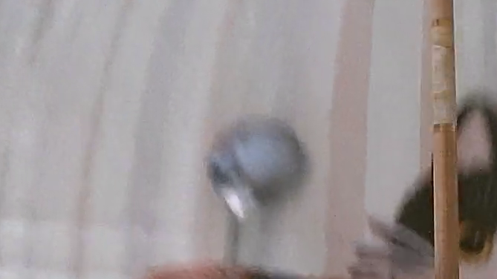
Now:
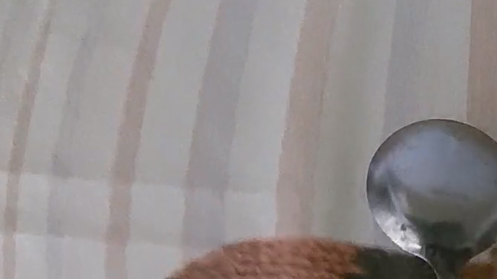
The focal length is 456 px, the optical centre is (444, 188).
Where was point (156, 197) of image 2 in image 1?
[104, 237]
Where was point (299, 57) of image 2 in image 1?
[203, 122]
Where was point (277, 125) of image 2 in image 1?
[188, 178]
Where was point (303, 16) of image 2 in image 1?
[206, 87]
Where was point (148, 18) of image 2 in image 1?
[94, 92]
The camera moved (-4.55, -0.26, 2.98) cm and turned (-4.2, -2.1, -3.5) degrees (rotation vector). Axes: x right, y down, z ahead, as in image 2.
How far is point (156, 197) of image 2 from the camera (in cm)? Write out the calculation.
Same point in image 1: (104, 237)
Lens distortion: too large to triangulate
Estimated depth ≈ 14.0 cm
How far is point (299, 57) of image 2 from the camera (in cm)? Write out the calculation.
Same point in image 1: (203, 122)
Lens distortion: too large to triangulate
Estimated depth ≈ 14.9 cm
